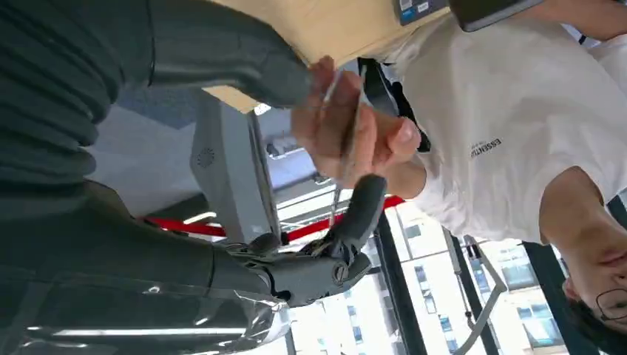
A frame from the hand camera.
[INFO] range to the point at (497, 44): 62.5 cm.
[INFO] estimated depth of the point at (565, 160): 58.2 cm.
[INFO] Distance (the point at (466, 198), the point at (497, 44)): 31.1 cm.
[INFO] straight-line distance the point at (475, 142) to the point at (447, 119): 7.2 cm.
